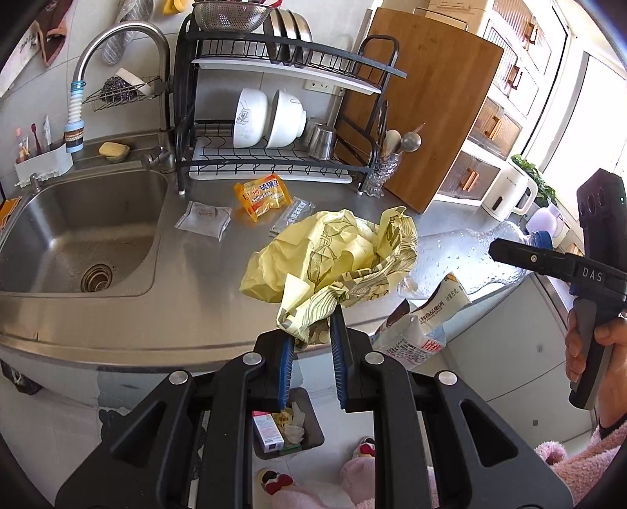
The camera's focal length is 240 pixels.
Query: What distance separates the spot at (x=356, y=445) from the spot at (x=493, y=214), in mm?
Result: My estimate is 1148 millimeters.
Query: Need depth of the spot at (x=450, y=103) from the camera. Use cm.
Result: That's 40.4 centimeters.
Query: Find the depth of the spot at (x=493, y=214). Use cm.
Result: The camera is 78.5 centimeters from the spot at (x=493, y=214).
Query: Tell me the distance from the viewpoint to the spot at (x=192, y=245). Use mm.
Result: About 342 millimeters from the camera.
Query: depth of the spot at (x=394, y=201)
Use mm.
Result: That's 598 millimeters.
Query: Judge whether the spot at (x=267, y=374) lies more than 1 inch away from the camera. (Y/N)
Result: Y
